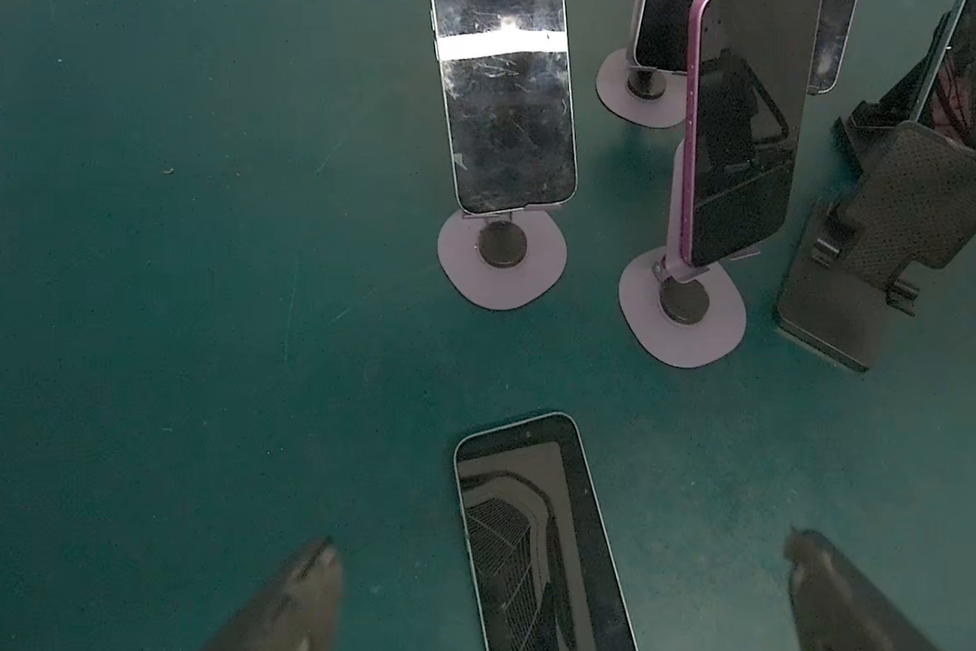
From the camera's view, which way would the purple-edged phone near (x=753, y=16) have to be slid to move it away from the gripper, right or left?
right
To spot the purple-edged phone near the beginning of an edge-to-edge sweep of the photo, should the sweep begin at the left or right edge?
right
